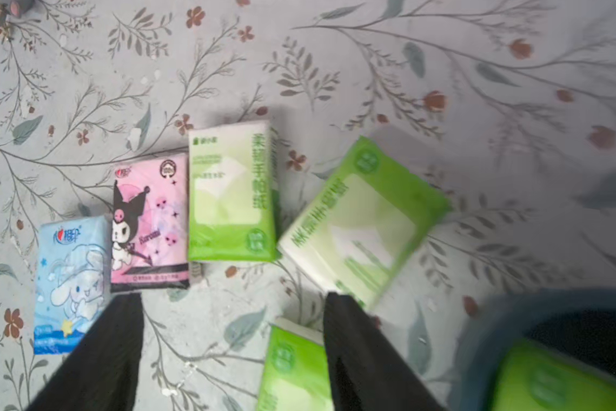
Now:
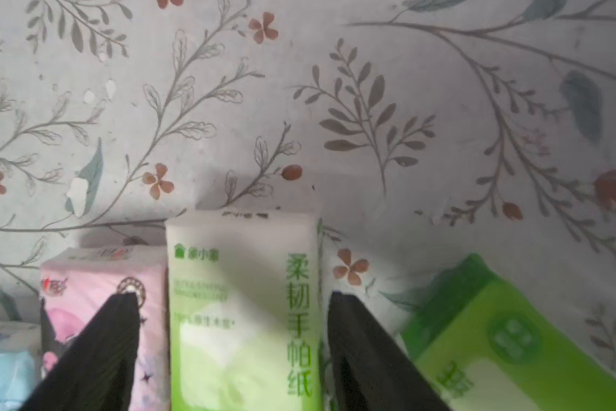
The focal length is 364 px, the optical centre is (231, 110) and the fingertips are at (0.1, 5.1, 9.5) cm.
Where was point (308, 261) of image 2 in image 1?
[264, 138]
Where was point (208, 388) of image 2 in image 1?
[210, 212]
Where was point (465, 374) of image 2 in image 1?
[343, 184]
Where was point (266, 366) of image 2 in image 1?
[241, 194]
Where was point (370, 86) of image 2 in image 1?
[304, 60]
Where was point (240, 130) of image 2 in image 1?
[232, 90]
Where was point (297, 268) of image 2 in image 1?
[257, 141]
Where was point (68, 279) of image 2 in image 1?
[132, 166]
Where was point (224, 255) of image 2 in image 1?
[220, 139]
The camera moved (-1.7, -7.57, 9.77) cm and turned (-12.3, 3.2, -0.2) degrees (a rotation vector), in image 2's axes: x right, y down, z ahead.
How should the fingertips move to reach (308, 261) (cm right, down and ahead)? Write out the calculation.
In image 1: (264, 138)
Lens distortion: small
Corrected for the turn = (264, 138) rotated by (12.3, -3.2, 0.2) degrees = (244, 60)
Disparity in y = 60 − 261 = -201 px
Pixels from centre = 60 − 110 = -50 px
Depth = (focal length × move down − pixels from centre × move ahead) ÷ disparity = (364 × (-7.57) − (-50) × 9.77) ÷ (-201) = (-2755.48 − (-488.5)) ÷ (-201) = -2266.98 ÷ (-201) = 11.3 cm
Right of the camera ≈ 2.4 cm
Down from the camera ≈ 4.4 cm
Offset = (right, down, depth) − fingertips = (2.4, 4.4, 11.3) − (0.1, 5.1, 9.5) = (2.3, -0.7, 1.8) cm
Between the fingers? no
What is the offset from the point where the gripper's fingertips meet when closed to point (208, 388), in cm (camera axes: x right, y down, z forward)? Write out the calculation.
In image 1: (210, 212)
Lens distortion: small
Corrected for the turn = (210, 212) rotated by (12.3, -3.2, 0.2) degrees = (190, 131)
Disparity in y = 131 − 388 = -257 px
Pixels from centre = 131 − 110 = 21 px
Depth = (focal length × move down − pixels from centre × move ahead) ÷ disparity = (364 × (-7.57) − 21 × 9.77) ÷ (-257) = (-2755.48 − 205.17) ÷ (-257) = -2960.65 ÷ (-257) = 11.5 cm
Right of the camera ≈ -0.7 cm
Down from the camera ≈ 8.2 cm
Offset = (right, down, depth) − fingertips = (-0.7, 8.2, 11.5) − (0.1, 5.1, 9.5) = (-0.8, 3.1, 2.0) cm
Between the fingers? no
